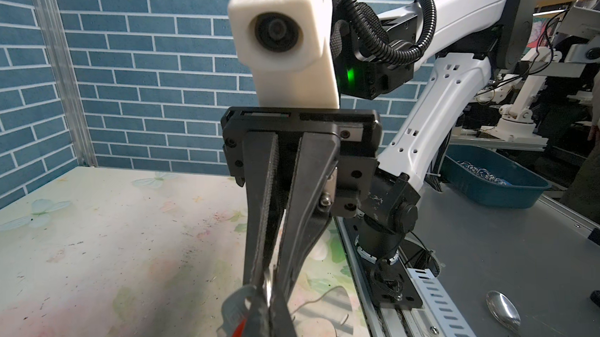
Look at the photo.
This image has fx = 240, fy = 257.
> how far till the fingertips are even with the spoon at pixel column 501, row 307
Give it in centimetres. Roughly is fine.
Roughly 14 centimetres ahead of the tips.
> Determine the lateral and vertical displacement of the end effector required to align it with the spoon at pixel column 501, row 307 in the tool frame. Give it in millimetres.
The gripper should go 328 millimetres right and 239 millimetres down.
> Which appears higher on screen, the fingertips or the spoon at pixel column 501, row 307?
In the photo, the fingertips appear higher than the spoon at pixel column 501, row 307.
